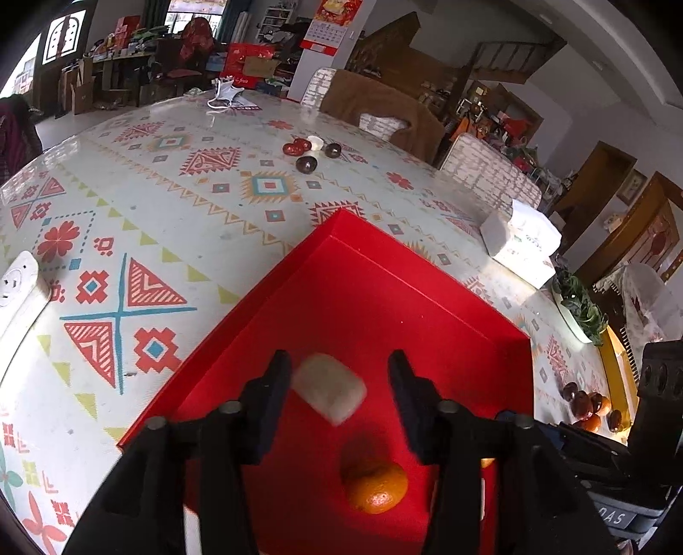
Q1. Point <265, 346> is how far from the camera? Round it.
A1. 6 inches

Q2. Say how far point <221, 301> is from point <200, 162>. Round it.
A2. 8 inches

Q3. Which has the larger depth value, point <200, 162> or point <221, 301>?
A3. point <200, 162>

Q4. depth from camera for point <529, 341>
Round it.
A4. 8 inches

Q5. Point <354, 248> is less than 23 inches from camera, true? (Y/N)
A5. Y

